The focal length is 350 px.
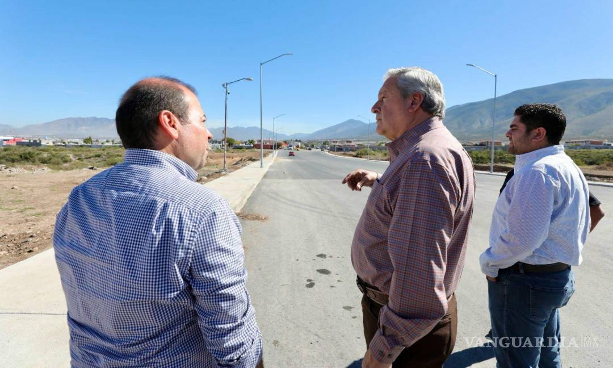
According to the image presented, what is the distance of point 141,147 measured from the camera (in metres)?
1.43

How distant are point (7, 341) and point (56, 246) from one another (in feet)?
7.66

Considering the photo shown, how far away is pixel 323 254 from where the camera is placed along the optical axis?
19.1ft

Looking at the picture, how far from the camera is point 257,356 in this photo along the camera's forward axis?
1.44m

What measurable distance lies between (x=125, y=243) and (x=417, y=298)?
116cm

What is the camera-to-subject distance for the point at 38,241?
6.49m

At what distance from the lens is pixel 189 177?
4.82 feet

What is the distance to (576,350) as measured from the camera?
305 centimetres

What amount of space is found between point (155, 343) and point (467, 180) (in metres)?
1.47

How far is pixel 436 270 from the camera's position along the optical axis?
4.84 feet

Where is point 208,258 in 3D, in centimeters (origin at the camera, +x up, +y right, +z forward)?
(-25, -34, 121)

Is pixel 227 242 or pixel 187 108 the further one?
pixel 187 108

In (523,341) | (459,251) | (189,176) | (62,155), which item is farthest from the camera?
(62,155)

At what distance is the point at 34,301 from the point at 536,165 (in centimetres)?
461

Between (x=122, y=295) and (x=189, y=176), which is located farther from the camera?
(x=189, y=176)

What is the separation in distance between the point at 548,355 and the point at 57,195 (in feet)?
51.4

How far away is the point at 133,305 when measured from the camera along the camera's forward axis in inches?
48.0

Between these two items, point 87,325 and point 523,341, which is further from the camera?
point 523,341

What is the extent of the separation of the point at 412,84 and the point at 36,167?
128ft

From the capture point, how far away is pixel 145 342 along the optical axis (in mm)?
1261

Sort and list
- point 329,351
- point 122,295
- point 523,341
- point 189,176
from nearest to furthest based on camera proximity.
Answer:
1. point 122,295
2. point 189,176
3. point 523,341
4. point 329,351

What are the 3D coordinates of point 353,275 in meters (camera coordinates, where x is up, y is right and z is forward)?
(-1.26, 0.64, 4.82)

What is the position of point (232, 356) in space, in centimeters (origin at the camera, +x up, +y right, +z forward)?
(-64, -27, 131)
